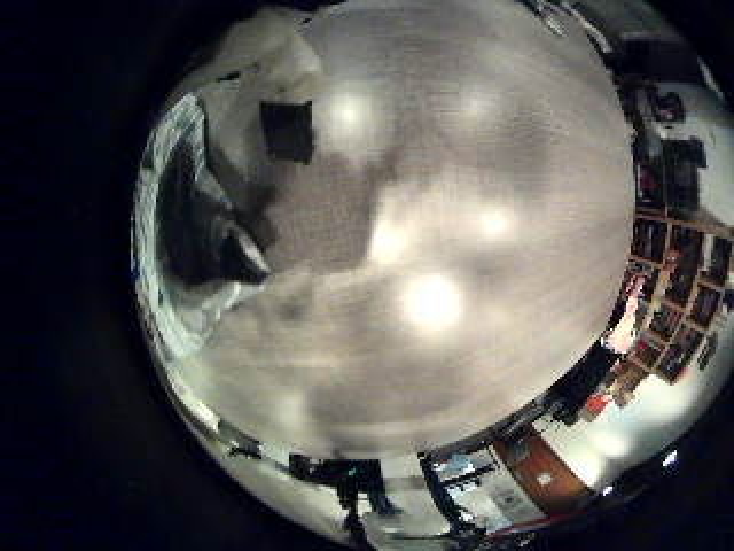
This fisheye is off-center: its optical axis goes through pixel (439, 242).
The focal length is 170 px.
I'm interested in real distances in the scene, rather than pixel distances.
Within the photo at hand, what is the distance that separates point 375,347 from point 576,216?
220 millimetres

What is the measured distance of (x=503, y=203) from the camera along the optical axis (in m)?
0.118

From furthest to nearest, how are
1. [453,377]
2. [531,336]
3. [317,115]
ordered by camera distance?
[531,336] > [453,377] > [317,115]

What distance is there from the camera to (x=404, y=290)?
10.9cm

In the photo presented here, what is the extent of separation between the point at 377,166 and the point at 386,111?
35mm

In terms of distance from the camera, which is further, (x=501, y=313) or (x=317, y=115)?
(x=501, y=313)

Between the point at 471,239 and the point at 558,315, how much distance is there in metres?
0.162

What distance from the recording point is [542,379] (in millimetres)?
212

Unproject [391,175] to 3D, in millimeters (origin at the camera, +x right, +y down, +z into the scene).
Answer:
(-28, -38, 92)

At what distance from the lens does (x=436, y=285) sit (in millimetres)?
115

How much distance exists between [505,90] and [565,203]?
112 millimetres

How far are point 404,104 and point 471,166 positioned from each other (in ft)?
0.188

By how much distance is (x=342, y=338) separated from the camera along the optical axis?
10.2 centimetres

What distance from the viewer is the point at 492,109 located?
101 millimetres

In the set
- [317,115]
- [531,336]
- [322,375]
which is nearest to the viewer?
[317,115]

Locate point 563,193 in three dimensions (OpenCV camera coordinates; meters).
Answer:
(0.114, -0.045, 0.136)

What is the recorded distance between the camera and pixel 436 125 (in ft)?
0.306

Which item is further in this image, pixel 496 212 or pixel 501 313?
pixel 501 313

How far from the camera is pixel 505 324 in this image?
0.474 ft

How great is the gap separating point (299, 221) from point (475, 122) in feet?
0.416

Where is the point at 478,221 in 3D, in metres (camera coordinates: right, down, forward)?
(0.026, -0.014, 0.114)

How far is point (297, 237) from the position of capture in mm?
82

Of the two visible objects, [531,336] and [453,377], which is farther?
[531,336]
